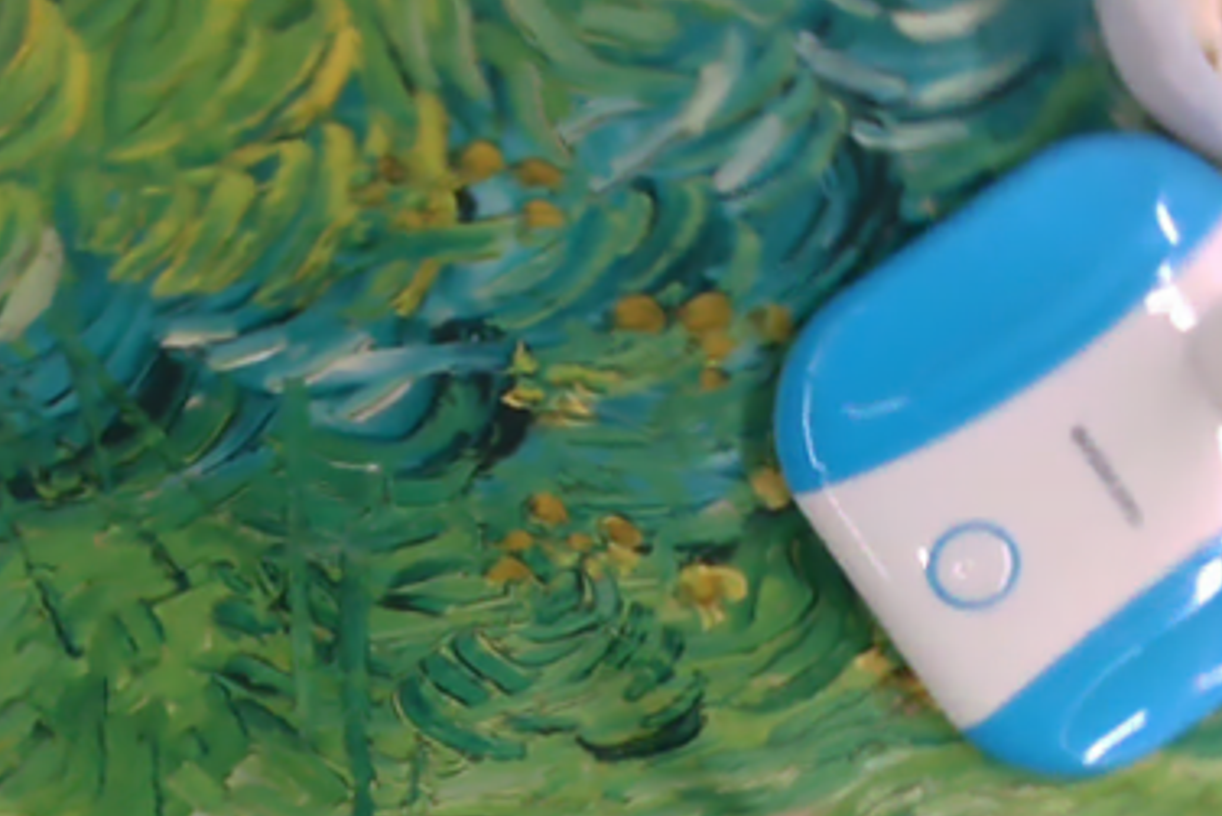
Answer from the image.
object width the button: 2.5 centimeters
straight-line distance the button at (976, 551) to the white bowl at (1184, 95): 14.1 centimeters
